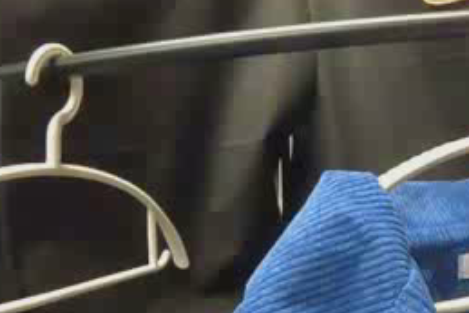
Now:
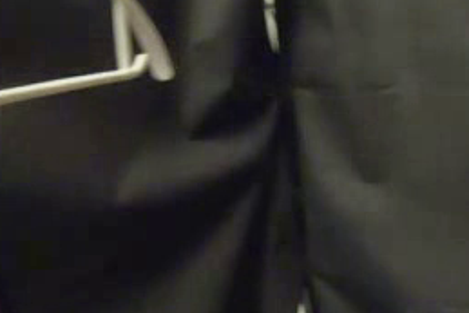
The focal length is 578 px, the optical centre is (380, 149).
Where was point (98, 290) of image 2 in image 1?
out of view
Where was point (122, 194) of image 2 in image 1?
out of view
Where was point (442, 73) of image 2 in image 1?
hidden
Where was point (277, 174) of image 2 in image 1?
out of view
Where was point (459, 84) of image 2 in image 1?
hidden
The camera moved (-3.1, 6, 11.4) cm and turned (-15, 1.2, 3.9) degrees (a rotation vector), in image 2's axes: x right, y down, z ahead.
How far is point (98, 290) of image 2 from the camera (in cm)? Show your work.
In image 1: out of view, so can't triangulate
Depth ≈ 53.9 cm
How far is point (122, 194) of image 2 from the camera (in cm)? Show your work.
In image 1: out of view, so can't triangulate
Depth ≈ 58.0 cm
